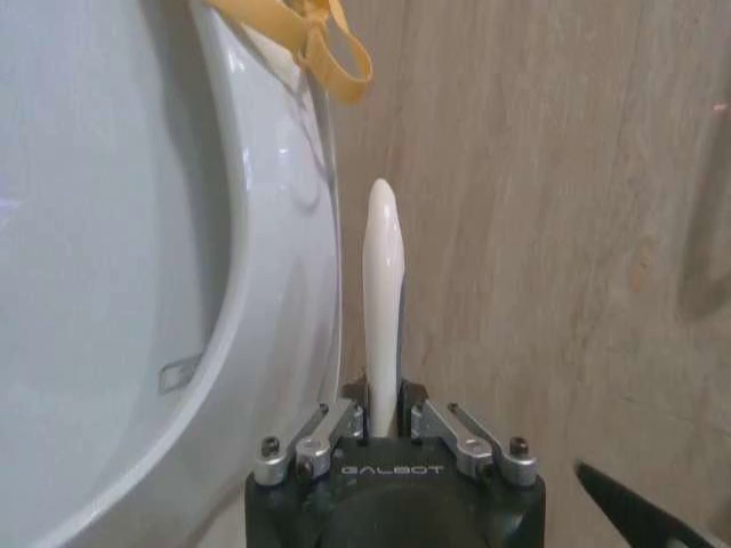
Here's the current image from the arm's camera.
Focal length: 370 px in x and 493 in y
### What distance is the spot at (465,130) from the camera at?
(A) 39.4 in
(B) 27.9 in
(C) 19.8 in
(C)

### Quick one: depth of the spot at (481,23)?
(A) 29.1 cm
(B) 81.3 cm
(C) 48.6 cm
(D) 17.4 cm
(C)

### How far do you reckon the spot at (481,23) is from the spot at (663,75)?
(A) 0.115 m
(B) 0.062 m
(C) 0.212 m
(C)

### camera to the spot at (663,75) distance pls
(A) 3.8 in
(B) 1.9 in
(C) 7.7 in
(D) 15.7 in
(D)

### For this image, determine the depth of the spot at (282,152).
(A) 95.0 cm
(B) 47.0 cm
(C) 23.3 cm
(C)

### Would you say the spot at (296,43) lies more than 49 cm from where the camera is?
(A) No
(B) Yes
(A)

